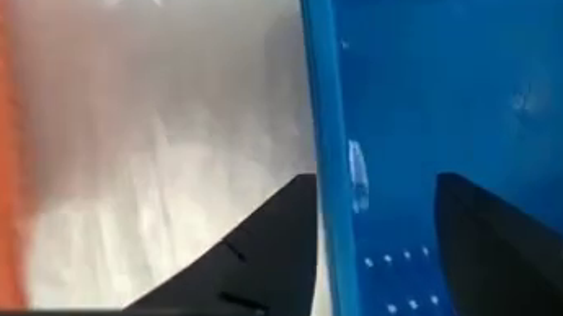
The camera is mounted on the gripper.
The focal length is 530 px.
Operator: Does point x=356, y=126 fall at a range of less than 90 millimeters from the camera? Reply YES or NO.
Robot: NO
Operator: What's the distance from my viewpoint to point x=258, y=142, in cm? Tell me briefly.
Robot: Along the camera's viewing axis, point x=258, y=142 is 19 centimeters out.
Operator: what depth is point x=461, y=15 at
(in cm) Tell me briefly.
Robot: Point x=461, y=15 has a depth from the camera of 19 centimeters.
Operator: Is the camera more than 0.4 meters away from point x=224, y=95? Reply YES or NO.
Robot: NO
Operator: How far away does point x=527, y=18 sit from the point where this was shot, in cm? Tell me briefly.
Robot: The z-distance from the camera to point x=527, y=18 is 19 centimeters.
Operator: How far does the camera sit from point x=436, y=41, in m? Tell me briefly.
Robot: The estimated depth of point x=436, y=41 from the camera is 0.19 meters.
